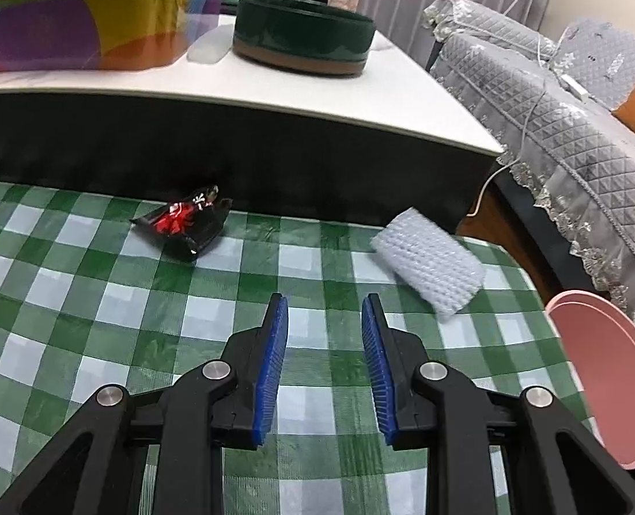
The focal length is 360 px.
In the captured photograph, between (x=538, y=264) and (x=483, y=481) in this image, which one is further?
(x=538, y=264)

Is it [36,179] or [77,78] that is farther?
[36,179]

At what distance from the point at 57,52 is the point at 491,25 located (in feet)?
5.656

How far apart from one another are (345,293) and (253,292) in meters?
0.066

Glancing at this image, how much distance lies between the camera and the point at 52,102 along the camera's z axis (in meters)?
0.199

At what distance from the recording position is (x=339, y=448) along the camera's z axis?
17.6cm

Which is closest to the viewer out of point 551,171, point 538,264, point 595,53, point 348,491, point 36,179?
point 348,491

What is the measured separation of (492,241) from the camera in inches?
34.28

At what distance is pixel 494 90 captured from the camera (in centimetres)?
97.8

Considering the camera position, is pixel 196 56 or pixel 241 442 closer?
pixel 241 442

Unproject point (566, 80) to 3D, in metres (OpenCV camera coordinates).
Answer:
(0.908, -0.612, 0.932)

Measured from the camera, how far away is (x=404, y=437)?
0.068 meters

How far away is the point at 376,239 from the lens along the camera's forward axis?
0.890 ft

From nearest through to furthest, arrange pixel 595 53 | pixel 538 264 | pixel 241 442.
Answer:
pixel 241 442, pixel 538 264, pixel 595 53

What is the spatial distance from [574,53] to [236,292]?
6.301 feet

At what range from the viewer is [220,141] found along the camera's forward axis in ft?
0.793

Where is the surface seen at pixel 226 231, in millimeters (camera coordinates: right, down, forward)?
(-71, -20, 268)

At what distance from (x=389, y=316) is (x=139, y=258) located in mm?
184

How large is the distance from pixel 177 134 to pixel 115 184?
78mm

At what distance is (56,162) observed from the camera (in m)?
0.236

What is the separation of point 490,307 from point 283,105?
0.751 ft

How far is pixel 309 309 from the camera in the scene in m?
0.239

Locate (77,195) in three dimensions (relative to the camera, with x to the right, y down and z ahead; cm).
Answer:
(-20.9, -4.7, 25.3)
